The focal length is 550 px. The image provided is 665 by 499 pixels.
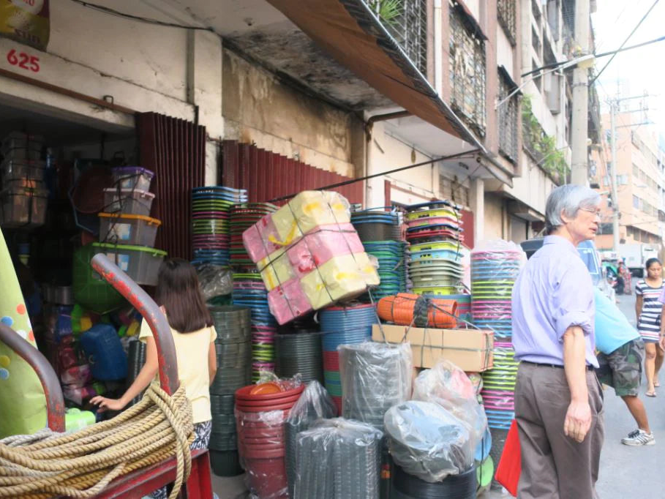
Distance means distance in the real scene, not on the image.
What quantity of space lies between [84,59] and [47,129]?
172 cm

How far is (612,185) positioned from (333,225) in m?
27.6

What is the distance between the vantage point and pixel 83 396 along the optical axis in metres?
5.24

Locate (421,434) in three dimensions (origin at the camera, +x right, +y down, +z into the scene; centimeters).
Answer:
(59, 121, 363)

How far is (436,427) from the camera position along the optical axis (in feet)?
12.0

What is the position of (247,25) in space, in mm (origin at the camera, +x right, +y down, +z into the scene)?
(-964, -2547, 6288)

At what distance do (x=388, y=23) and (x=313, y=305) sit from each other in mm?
3649

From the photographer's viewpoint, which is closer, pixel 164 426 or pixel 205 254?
pixel 164 426

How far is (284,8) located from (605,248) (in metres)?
63.5

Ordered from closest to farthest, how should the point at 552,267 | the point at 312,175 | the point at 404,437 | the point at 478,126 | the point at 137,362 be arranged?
the point at 552,267 → the point at 404,437 → the point at 137,362 → the point at 312,175 → the point at 478,126

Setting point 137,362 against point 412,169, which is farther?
point 412,169

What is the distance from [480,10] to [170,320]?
11785mm

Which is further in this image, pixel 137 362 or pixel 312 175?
pixel 312 175

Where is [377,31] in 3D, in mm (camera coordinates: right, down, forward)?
(325, -1567, 3970)

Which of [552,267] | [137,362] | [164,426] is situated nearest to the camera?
[164,426]

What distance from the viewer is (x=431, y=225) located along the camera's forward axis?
5669mm

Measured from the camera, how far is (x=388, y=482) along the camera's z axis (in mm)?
3925

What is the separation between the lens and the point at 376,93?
28.3 ft

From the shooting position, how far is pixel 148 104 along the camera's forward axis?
563cm

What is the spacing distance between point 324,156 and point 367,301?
13.4 ft

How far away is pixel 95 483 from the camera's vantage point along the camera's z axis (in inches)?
46.1

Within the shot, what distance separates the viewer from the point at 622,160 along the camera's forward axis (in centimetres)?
6666

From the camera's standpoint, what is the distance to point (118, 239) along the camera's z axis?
484 cm
